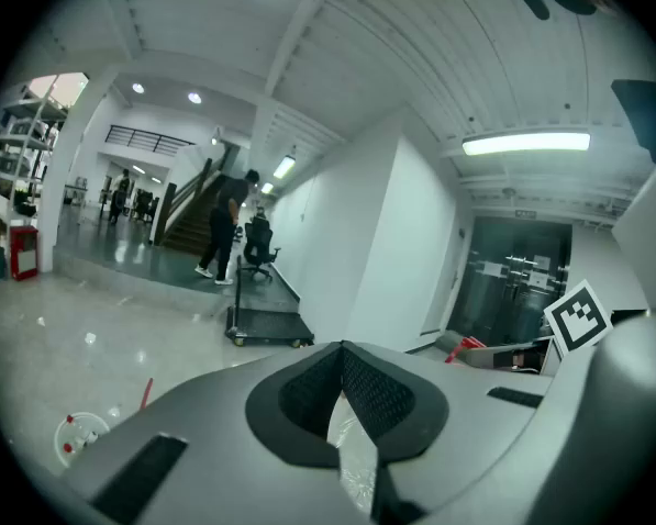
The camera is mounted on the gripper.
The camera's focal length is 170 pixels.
Depth ordering question: the spot at pixel (x=258, y=257) in front of the spot at pixel (x=338, y=133) relative to the camera? Reply YES or NO. Answer: NO
camera distance: the spot at pixel (x=322, y=152) less than the spot at pixel (x=273, y=196)? Reply YES or NO. Answer: YES
Depth reading at the spot at pixel (x=190, y=346)? Answer: approximately 1.22 meters
Which is farther away in this picture, the spot at pixel (x=478, y=233) or the spot at pixel (x=359, y=317)? Answer: the spot at pixel (x=478, y=233)
Let me check the distance from the spot at pixel (x=359, y=317) to the spot at pixel (x=258, y=257). Answer: approximately 2.11 meters
How far is the spot at pixel (x=190, y=346) away from the spot at pixel (x=338, y=133)? Answer: approximately 3.11 meters
